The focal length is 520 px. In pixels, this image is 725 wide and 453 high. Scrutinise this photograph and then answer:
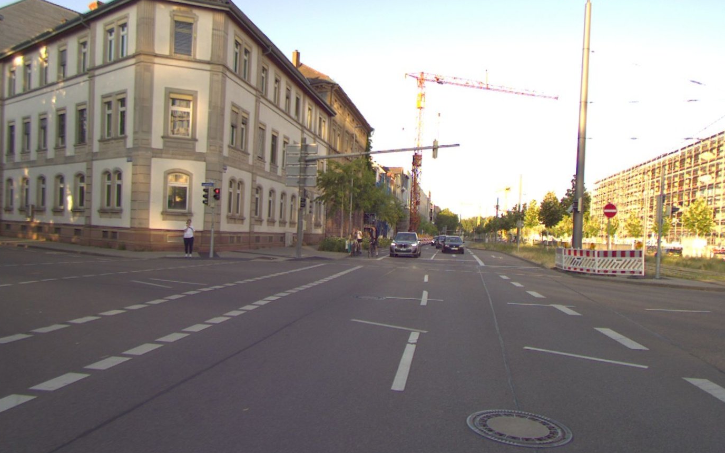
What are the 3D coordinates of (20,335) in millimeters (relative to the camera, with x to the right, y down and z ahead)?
(-4448, 1358, 6526)

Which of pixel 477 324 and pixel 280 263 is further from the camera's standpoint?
pixel 280 263

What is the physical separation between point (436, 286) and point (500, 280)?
12.3 ft

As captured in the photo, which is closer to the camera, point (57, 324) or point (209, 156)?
point (57, 324)

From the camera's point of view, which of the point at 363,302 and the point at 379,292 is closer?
the point at 363,302

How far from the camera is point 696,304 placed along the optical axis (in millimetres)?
12323

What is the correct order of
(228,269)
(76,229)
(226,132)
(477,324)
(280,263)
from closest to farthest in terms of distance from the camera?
(477,324) < (228,269) < (280,263) < (226,132) < (76,229)

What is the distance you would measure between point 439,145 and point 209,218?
11944 mm

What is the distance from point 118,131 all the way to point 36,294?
19.0 m

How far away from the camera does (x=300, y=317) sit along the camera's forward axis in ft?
28.2

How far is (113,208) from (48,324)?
21301 millimetres

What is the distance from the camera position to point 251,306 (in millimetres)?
9507

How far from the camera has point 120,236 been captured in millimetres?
25794

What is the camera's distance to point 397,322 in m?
8.54

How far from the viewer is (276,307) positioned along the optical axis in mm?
9558

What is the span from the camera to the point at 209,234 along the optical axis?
26.1 meters

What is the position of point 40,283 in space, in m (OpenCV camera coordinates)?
(-7.23, 1.22, 11.32)

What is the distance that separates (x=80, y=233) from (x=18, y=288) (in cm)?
2028

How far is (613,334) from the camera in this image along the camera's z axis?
26.4 feet

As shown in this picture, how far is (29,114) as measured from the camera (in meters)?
33.0

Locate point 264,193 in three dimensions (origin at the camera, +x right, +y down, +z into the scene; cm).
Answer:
(-637, -209, 3356)

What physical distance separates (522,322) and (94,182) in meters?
25.7

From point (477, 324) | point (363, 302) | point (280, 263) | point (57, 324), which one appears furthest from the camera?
point (280, 263)
